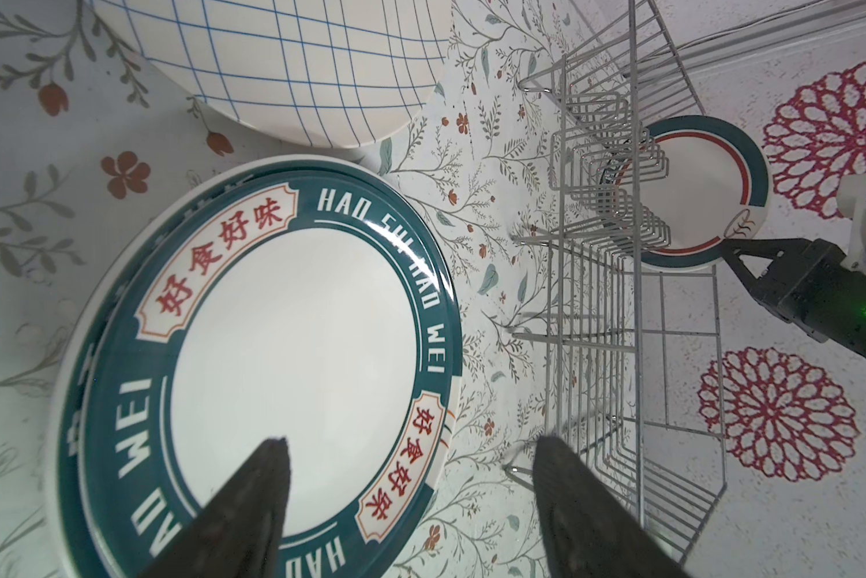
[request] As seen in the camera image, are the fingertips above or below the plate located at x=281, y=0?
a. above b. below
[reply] b
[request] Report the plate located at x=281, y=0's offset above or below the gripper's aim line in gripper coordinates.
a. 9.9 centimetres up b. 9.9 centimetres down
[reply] a
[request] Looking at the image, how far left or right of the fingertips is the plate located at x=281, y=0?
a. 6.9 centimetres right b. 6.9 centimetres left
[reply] b
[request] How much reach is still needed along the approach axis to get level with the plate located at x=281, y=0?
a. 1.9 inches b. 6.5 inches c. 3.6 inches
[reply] b
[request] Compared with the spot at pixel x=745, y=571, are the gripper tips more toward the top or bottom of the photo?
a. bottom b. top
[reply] b
